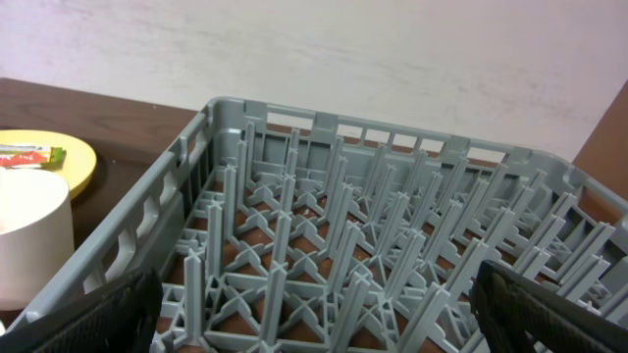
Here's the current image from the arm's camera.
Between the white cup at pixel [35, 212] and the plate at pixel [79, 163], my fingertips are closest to the white cup.
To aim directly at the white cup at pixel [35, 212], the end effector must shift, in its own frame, down.
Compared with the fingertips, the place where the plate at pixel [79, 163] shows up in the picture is higher.
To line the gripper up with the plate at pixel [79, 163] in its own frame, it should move 27.9 cm left and 7.3 cm down.
